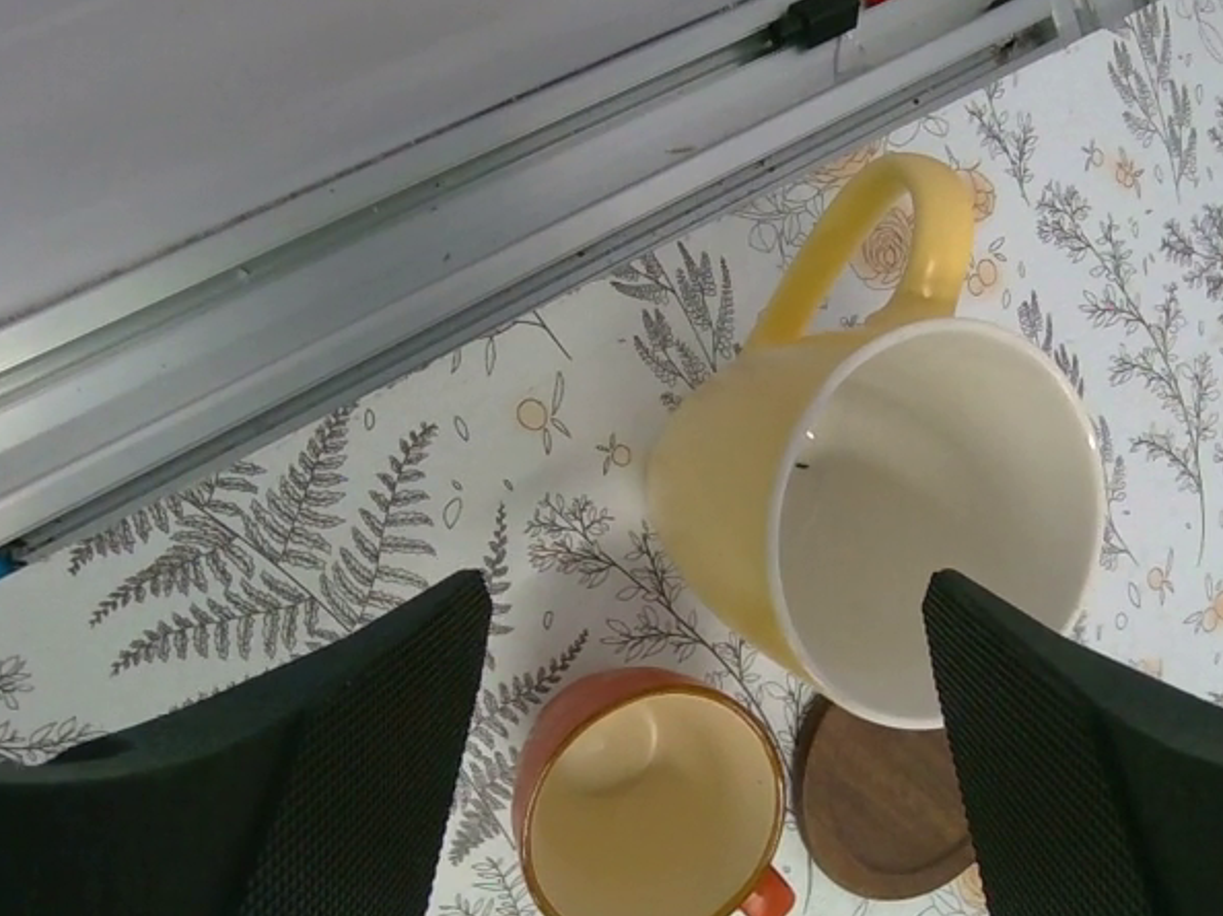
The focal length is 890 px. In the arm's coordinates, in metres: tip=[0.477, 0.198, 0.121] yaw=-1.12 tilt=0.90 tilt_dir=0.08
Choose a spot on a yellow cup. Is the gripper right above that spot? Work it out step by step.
Yellow cup: pixel (917, 501)
Spot straight below the gripper: (555, 515)
Error right in the image ~ 0.082 m
Error up in the image ~ 0.006 m
Image right, in the arm's axes = (cos(yaw), sin(yaw)) = (cos(-1.12), sin(-1.12)) = (0.436, -0.900)
Image up, in the arm's axes = (-sin(yaw), cos(yaw)) = (0.900, 0.436)
Move = error right * image right + error up * image up = 0.082 * (0.436, -0.900) + 0.006 * (0.900, 0.436) = (0.041, -0.071) m
New position = tip + move = (0.477, 0.198) + (0.041, -0.071) = (0.518, 0.127) m
Distance to move = sqrt(0.041**2 + (-0.071)**2) = 0.082 m
Lined up (within 0.02 m)? 0.082 >= 0.02, so no
